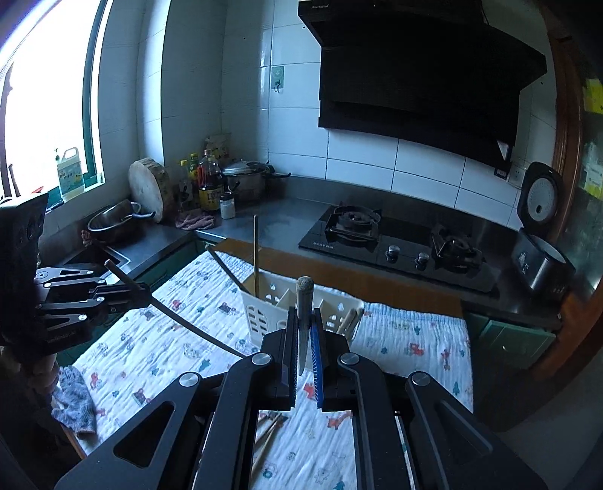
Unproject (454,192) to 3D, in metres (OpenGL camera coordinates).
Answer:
(0.711, 0.298, -0.874)

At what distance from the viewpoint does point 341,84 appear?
29.90 inches

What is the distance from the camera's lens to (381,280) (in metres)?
0.622

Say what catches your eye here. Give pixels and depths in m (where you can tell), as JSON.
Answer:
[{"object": "dark chopstick", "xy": [196, 329]}, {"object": "gas stove", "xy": [396, 241]}, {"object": "holder", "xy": [258, 320], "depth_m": 0.373}, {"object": "grey rag", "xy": [74, 400]}, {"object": "pot", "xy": [245, 181], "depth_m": 1.045}]

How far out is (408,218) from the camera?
100.8 cm

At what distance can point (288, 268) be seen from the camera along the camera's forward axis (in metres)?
0.656

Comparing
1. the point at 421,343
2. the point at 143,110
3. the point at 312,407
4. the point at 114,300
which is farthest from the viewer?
the point at 143,110

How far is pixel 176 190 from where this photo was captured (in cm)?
91.8

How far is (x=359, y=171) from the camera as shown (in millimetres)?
1025

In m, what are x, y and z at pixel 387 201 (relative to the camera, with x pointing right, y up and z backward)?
(0.409, 0.258, -1.017)

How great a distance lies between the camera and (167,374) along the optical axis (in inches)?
13.45

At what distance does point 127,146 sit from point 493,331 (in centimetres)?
177.0

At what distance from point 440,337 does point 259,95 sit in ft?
4.222

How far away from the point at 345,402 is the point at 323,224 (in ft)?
2.904

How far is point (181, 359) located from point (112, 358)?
17.6cm

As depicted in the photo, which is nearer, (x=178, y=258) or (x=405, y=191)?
(x=178, y=258)

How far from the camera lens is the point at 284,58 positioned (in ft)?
2.746

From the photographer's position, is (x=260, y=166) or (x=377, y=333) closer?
(x=377, y=333)
